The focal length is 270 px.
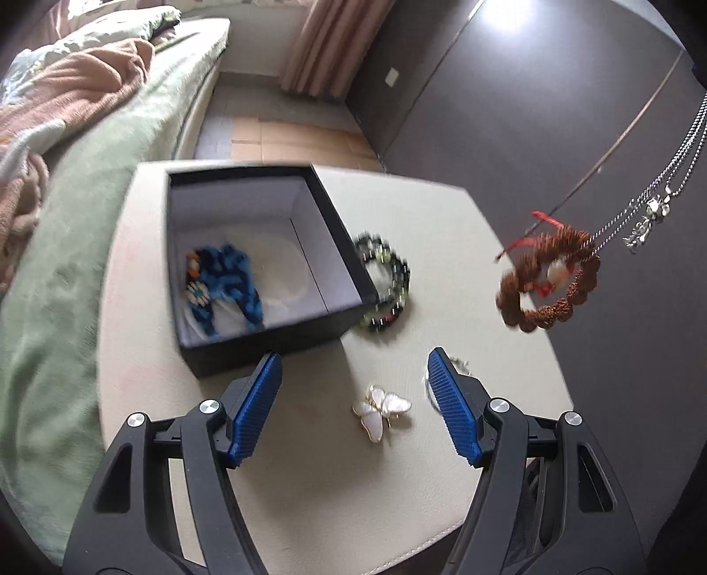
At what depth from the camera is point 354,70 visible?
4.169 ft

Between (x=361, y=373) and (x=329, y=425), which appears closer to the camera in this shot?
(x=329, y=425)

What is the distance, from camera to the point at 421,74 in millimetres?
891

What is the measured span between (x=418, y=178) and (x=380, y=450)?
102.0cm

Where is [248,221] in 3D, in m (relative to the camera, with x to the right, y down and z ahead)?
(-0.084, -0.050, 0.204)

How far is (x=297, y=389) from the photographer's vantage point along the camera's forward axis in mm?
159

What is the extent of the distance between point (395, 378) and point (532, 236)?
2.109ft

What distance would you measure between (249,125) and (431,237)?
1.135 metres

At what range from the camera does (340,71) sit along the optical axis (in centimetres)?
123.8

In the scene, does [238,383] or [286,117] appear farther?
[286,117]

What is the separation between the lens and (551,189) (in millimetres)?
535

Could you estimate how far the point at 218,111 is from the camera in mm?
1006

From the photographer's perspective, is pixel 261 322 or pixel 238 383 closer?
pixel 238 383

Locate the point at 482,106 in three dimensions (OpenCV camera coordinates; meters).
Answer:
(0.421, -0.578, 0.679)

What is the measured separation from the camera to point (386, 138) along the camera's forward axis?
1163 mm

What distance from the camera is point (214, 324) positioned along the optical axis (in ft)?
0.495

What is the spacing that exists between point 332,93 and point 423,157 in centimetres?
87.8

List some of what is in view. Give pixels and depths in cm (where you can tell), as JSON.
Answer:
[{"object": "brown seed-bead bracelet", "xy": [548, 283]}, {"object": "table", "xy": [309, 509], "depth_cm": 11.8}, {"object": "silver chain necklace", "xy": [676, 159]}, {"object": "dark bead bracelet", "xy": [389, 283]}, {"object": "mother-of-pearl butterfly brooch", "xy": [382, 409], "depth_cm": 16.9}]
